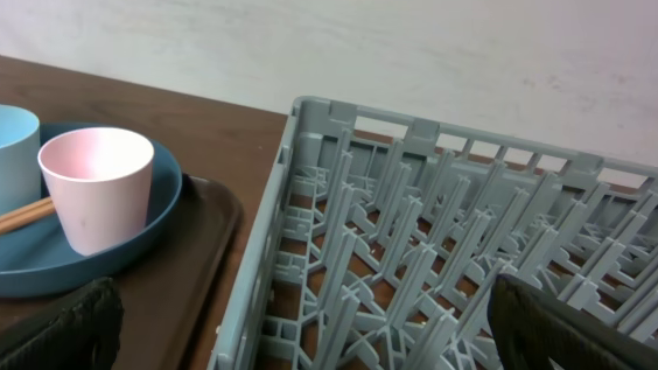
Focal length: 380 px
> If a crop mistakenly cut the pink cup out of the photo, which half was kept, left or right?
right
> If this photo were flipped vertically, which side would the pink cup be on, right or left?
left
